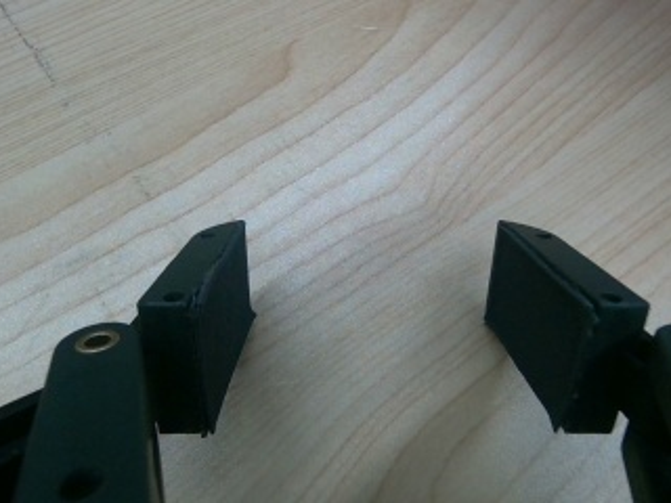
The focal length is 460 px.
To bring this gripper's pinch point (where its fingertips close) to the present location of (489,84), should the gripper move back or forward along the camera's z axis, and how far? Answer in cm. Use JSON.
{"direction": "forward", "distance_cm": 3.2}

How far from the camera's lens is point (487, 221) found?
4.80 inches

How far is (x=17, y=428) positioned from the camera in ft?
0.201

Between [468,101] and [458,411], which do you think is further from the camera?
[468,101]

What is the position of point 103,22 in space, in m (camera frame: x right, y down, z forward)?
(-0.082, -0.081, 0.159)

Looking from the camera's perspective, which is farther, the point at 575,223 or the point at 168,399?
the point at 575,223

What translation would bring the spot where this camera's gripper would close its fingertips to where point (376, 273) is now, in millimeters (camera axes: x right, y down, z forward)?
(1, -2, 1)

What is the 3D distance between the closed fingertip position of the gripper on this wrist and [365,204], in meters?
0.023

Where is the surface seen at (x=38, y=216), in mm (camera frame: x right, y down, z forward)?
(-79, -9, 121)

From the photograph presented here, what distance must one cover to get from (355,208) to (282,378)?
0.049 m

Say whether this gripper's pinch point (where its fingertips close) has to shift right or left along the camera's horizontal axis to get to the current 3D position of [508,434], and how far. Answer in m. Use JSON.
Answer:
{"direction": "right", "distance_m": 0.028}

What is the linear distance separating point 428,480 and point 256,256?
6.5 centimetres

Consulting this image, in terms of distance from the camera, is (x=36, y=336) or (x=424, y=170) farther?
(x=424, y=170)

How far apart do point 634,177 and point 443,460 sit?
0.318 ft

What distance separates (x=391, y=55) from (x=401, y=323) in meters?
0.094

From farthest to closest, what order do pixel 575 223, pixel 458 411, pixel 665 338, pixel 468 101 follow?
pixel 468 101, pixel 575 223, pixel 458 411, pixel 665 338

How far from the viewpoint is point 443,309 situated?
0.110m

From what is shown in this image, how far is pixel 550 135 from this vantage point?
0.136 m

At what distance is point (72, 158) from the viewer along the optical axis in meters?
0.130

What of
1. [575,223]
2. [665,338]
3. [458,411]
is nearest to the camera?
[665,338]

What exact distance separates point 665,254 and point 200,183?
0.413ft

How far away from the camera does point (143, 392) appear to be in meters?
0.057

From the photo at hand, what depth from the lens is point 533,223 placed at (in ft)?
0.400

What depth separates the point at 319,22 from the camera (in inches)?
6.29

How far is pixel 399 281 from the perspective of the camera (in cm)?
11.3

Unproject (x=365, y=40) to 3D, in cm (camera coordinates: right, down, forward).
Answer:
(1.0, -7.2, 15.5)
